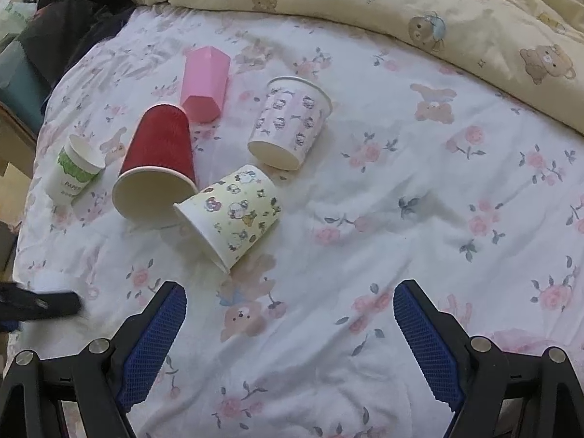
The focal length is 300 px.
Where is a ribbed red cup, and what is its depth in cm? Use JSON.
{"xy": [157, 168], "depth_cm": 23.3}
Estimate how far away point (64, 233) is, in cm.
32.3
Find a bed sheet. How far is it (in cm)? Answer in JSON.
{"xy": [471, 221], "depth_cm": 21.2}
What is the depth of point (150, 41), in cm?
52.5
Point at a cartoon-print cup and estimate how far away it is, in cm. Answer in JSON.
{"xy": [232, 214], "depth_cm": 21.7}
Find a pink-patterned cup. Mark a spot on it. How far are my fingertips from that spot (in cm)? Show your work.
Where the fingertips would meet: pixel (292, 286), depth ≈ 12.9 cm
Pink-patterned cup: pixel (290, 122), depth ≈ 25.6 cm
Ahead = object depth - fingertip depth = 25.6 - 12.9 = 12.7 cm
Right of the fingertips ≈ -0.1 cm
Down from the fingertips ≈ -10.8 cm
Distance = sqrt(ahead^2 + right^2 + down^2) = sqrt(12.7^2 + (-0.1)^2 + (-10.8)^2) = 16.7 cm
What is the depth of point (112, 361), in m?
0.064
